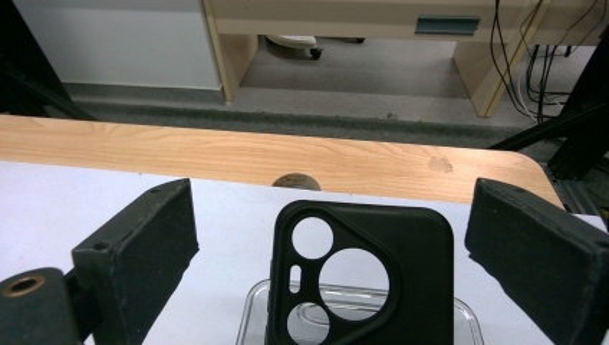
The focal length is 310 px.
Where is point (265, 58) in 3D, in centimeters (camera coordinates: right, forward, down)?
(-22.4, 180.9, -66.1)

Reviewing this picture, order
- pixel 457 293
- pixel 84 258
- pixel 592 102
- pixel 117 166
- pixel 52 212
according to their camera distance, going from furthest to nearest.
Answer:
pixel 592 102
pixel 117 166
pixel 52 212
pixel 457 293
pixel 84 258

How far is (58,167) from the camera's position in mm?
309

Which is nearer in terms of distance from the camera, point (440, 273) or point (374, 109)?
point (440, 273)

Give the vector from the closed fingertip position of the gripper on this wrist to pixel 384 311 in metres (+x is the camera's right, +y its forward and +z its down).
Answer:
(0.024, 0.014, 0.050)

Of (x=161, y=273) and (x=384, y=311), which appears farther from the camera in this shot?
(x=384, y=311)

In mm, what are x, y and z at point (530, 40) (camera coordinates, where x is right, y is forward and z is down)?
(821, 1118, -474)

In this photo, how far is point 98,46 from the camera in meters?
1.35

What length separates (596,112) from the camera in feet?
3.07

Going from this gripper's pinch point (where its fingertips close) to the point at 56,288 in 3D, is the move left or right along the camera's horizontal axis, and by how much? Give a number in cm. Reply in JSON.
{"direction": "left", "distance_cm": 5.0}

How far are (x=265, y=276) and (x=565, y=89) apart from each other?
1.80 meters

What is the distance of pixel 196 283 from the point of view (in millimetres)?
221

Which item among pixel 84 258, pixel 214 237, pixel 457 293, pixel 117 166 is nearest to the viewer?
pixel 84 258

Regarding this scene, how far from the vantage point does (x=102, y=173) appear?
0.986 feet

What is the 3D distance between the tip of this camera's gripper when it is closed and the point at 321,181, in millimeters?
196

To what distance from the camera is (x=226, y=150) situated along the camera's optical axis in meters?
0.35

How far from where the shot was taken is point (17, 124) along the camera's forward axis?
1.291 feet

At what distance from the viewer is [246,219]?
0.26 m

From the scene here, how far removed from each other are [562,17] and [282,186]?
50.62 inches

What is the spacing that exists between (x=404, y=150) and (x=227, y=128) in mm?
1129

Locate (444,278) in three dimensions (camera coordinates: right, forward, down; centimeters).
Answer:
(5.8, 12.8, 4.4)

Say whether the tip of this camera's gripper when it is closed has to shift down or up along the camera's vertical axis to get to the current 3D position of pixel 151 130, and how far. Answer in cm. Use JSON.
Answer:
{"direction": "up", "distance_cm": 5.8}

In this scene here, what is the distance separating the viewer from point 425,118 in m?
1.39

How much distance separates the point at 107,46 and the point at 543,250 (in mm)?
1667

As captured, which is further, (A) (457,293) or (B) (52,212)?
(B) (52,212)

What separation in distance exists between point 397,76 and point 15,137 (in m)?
1.58

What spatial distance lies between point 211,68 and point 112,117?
0.53 meters
